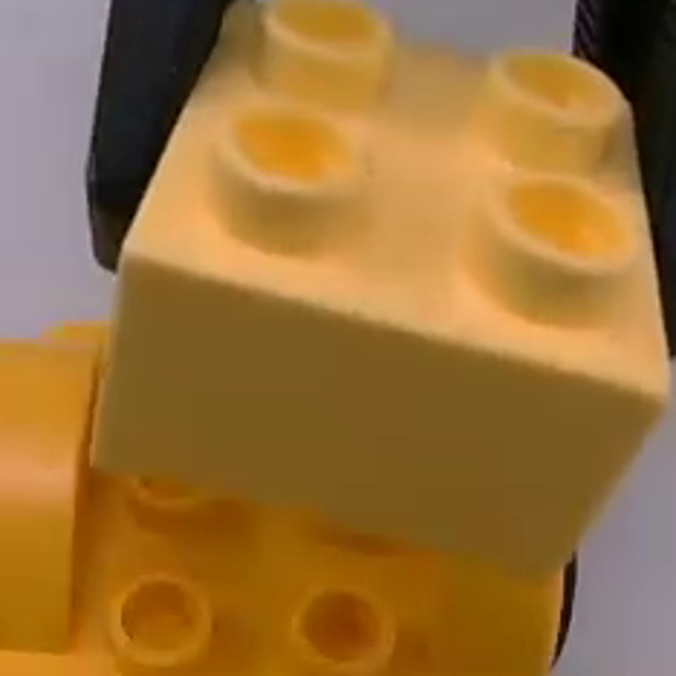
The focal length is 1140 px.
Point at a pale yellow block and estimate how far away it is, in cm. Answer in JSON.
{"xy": [385, 316], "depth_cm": 6.7}
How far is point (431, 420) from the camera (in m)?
0.07
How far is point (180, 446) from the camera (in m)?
0.08
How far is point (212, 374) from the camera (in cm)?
7.2
